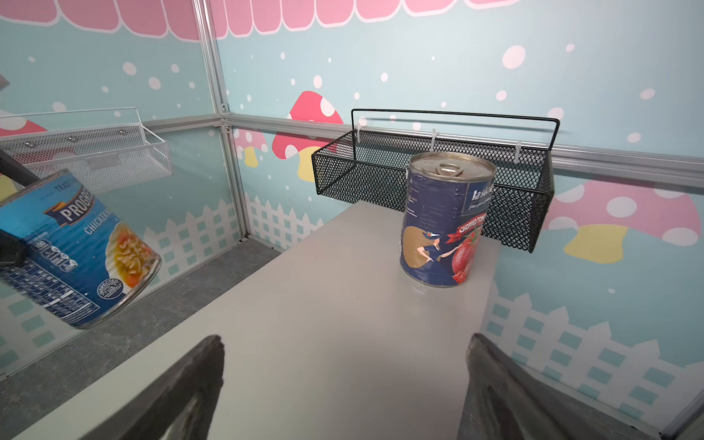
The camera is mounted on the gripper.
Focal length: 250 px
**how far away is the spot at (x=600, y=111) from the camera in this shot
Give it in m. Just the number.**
0.375

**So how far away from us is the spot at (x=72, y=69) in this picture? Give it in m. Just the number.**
0.527

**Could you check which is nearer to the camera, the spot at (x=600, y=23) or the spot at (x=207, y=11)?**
spot at (x=600, y=23)

